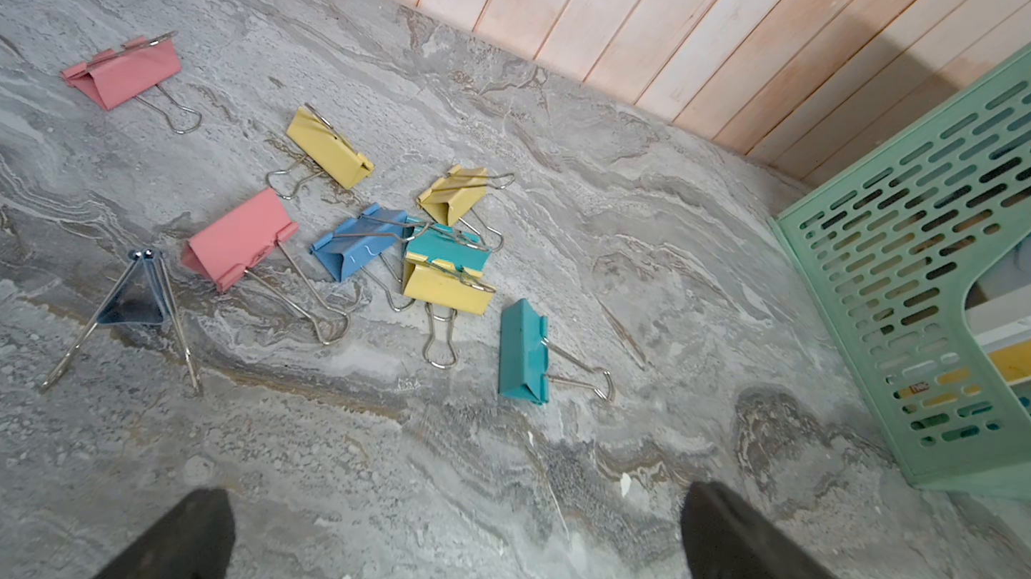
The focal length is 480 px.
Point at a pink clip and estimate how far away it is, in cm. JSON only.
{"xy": [233, 245], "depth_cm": 22.3}
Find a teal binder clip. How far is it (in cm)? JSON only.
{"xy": [523, 352], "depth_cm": 25.8}
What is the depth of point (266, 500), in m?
0.187
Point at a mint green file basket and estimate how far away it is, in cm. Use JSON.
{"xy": [894, 235], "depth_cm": 42.7}
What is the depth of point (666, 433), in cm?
29.6
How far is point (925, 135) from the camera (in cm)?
42.3
